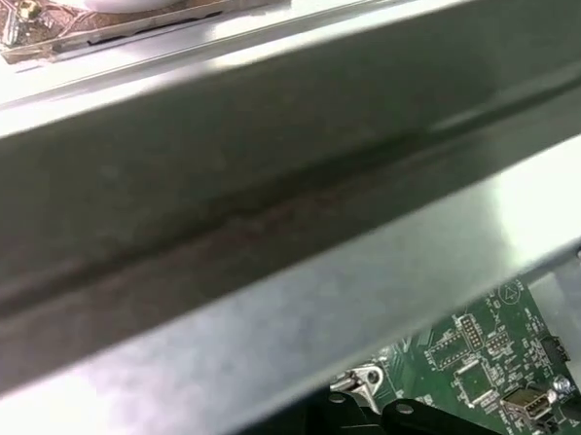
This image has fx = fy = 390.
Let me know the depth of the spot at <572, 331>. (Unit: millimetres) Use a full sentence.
The camera is separated from the spot at <572, 331> by 217 mm.

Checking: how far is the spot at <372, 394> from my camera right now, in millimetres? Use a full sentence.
The estimated depth of the spot at <372, 394> from the camera is 170 mm.

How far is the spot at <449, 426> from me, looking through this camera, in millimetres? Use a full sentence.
Along the camera's viewing axis, the spot at <449, 426> is 98 mm out.

